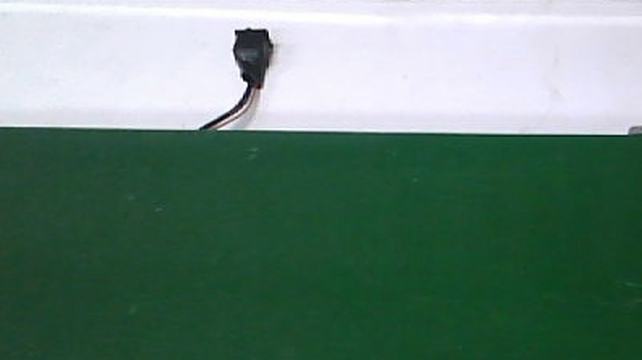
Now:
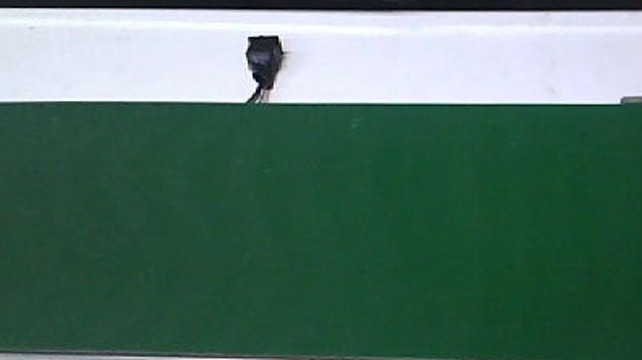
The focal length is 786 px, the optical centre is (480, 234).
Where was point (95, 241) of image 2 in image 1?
[82, 292]
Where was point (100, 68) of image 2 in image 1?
[79, 61]
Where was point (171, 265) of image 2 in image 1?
[162, 321]
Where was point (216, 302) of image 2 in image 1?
out of view
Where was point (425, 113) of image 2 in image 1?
[423, 143]
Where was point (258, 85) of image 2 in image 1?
[247, 85]
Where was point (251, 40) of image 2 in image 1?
[238, 34]
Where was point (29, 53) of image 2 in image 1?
[4, 44]
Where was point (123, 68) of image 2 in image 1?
[103, 61]
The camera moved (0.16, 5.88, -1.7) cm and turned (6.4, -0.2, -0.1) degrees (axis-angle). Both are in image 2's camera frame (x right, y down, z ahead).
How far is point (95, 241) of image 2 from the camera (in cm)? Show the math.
Same point in image 1: (82, 292)
Lens distortion: small
Without the rotation = (82, 292) rotated by (-6.4, 0.2, 0.1) degrees = (79, 380)
Shift in y = 380 - 241 = 139 px
Pixels from centre = 380 - 234 = 146 px
Depth = (focal length * move down - pixels from centre * move ahead) / shift = (786 * 5.88 - 146 * (-1.7)) / 139 = (4621.68 - (-248.2)) / 139 = 4869.88 / 139 = 35.0 cm
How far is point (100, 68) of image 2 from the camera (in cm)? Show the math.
Same point in image 1: (79, 61)
Lens distortion: small
Without the rotation = (79, 61) rotated by (-6.4, 0.2, 0.1) degrees = (90, 151)
Shift in y = 151 - 68 = 83 px
Pixels from centre = 151 - 234 = -83 px
Depth = (focal length * move down - pixels from centre * move ahead) / shift = (786 * 5.88 - (-83) * (-1.7)) / 83 = (4621.68 - 141.1) / 83 = 4480.58 / 83 = 54.0 cm
